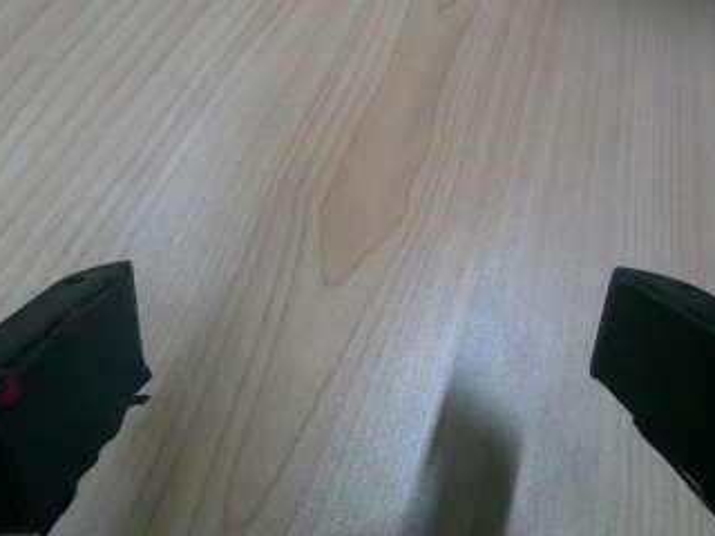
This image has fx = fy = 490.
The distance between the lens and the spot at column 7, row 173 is 11.7 cm.
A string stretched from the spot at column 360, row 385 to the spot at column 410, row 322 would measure 2.0 cm.
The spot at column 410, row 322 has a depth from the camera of 12.0 cm.
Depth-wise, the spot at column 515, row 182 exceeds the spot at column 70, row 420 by 9.0 cm.
